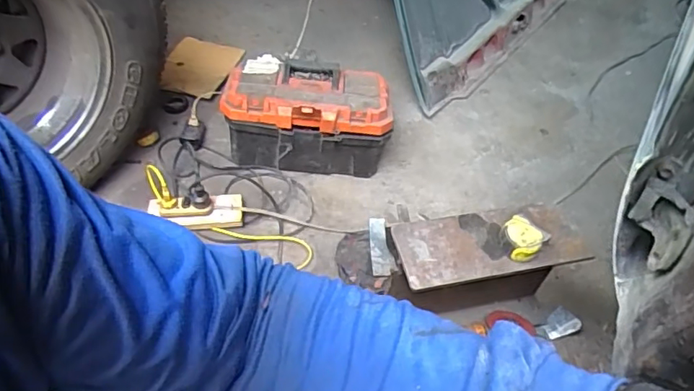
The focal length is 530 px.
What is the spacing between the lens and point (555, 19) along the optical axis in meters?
2.151

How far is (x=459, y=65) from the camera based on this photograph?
1.653 meters

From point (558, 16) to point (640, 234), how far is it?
1.815 metres

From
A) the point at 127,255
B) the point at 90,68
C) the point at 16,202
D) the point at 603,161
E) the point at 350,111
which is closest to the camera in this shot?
the point at 16,202

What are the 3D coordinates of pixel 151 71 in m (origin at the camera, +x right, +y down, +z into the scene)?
(-0.421, -0.267, 1.129)

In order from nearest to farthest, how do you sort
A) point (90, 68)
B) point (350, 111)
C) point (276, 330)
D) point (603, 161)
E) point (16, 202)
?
point (16, 202)
point (276, 330)
point (90, 68)
point (350, 111)
point (603, 161)

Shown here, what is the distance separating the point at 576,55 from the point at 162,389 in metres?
2.020

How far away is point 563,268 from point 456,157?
1.329 feet

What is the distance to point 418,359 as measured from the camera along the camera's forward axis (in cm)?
29.5

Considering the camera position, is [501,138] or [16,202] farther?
[501,138]

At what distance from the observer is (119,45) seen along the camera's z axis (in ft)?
3.319

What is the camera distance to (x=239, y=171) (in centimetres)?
126.6

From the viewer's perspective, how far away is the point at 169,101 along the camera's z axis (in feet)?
4.794

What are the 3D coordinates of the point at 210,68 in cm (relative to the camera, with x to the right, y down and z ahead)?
(-40.3, -37.6, 154.5)

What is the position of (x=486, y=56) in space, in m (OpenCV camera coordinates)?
(0.467, -0.466, 1.776)

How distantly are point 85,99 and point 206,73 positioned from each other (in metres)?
0.504

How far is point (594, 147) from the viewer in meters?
1.581

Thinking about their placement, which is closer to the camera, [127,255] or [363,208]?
[127,255]

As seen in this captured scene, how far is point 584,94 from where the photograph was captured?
178.9 centimetres

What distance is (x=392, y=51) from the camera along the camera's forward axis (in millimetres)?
1766

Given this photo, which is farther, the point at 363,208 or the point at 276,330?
the point at 363,208

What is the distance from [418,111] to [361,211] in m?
0.445

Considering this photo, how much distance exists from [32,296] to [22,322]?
1.3cm
